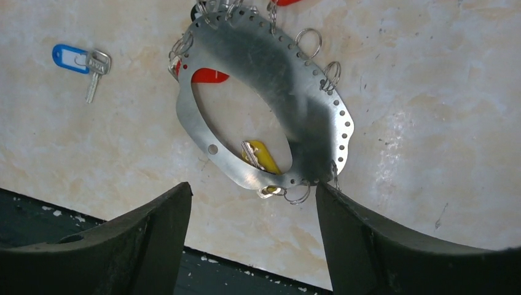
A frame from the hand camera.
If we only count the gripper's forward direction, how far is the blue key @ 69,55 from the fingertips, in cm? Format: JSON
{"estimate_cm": 15.9}
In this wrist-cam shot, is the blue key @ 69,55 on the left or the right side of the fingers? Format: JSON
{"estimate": "left"}
